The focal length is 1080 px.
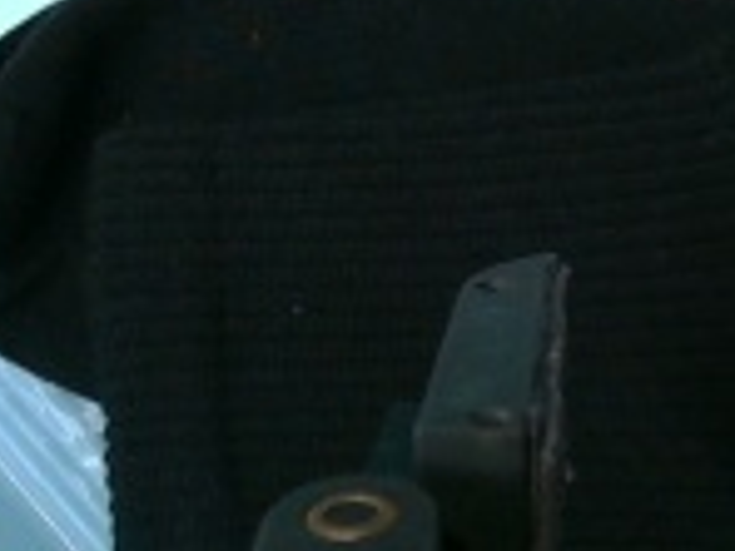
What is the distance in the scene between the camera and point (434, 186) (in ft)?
0.509

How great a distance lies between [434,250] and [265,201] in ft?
0.086

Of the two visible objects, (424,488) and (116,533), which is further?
(116,533)

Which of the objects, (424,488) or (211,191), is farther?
(211,191)

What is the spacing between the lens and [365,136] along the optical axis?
0.159 m

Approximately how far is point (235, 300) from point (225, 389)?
0.042 ft

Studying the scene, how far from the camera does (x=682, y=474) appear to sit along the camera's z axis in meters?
0.140

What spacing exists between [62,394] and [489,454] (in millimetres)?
166

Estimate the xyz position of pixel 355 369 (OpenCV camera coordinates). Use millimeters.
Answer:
(-1, 13, 155)

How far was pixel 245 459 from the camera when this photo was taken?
0.530 feet

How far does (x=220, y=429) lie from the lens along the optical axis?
0.533 feet

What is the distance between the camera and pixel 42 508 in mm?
222

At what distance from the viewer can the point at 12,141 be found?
0.606 ft

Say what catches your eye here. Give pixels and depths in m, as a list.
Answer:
- black sock [365,156]: 0.158 m

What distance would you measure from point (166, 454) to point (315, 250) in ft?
0.119

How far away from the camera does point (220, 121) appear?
16.8cm

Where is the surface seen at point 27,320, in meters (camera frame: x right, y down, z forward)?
(-0.052, 0.007, 0.184)

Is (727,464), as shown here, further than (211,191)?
No
